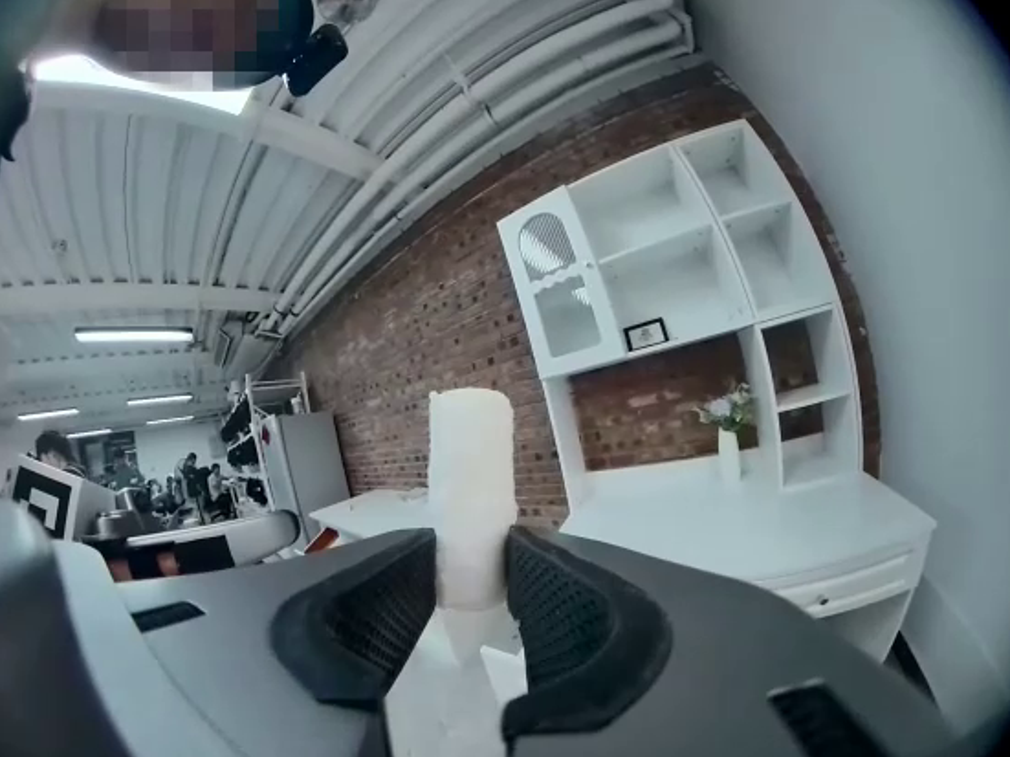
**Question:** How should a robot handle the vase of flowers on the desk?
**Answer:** Grip the vase gently around its body and keep it upright so it doesn't tip or damage the flowers.

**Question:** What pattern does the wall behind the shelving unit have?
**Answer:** It has a pattern of reddish-brown bricks laid in rows.

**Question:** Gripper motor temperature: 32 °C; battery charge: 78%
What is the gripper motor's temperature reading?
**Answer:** The gripper motor temperature reads 32 °C.

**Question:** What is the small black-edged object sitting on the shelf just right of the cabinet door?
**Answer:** A small framed picture or sign

